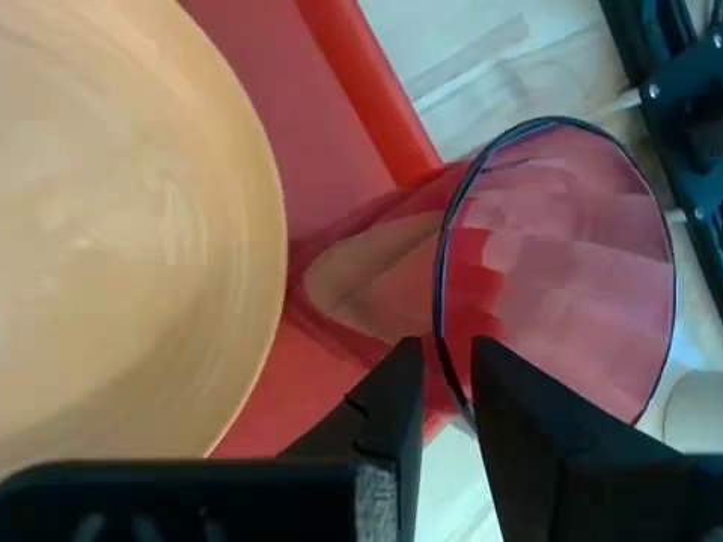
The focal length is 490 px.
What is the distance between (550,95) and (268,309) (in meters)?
0.258

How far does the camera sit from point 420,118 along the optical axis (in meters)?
0.296

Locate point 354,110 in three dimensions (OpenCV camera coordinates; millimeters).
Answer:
(-3, -90, 276)

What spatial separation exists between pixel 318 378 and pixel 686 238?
1.169 feet

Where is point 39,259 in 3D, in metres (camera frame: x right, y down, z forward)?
(-0.133, -0.005, 0.213)

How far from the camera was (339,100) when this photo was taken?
0.273 m

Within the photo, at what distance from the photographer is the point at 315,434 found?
0.064 meters

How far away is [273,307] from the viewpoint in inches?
8.92

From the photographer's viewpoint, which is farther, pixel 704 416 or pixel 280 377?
pixel 704 416

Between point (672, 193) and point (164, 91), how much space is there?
39.3cm

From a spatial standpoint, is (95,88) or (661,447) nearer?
(661,447)

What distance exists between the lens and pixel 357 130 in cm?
27.7

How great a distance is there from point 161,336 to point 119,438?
0.046 m

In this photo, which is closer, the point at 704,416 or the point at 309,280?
the point at 309,280

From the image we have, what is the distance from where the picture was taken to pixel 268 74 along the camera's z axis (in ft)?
0.840

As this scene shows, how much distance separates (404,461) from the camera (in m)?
0.062

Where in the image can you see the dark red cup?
(562, 271)

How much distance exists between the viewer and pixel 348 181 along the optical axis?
27.5 cm
